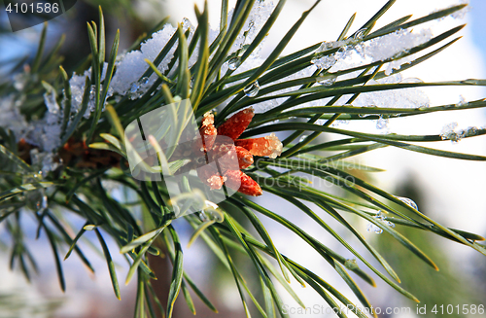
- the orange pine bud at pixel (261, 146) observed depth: 8.7 centimetres
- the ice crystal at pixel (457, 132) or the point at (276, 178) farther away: The point at (276, 178)
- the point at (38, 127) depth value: 11.7 centimetres
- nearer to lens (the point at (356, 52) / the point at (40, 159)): The point at (356, 52)
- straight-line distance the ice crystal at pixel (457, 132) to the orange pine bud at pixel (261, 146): 4.4 centimetres
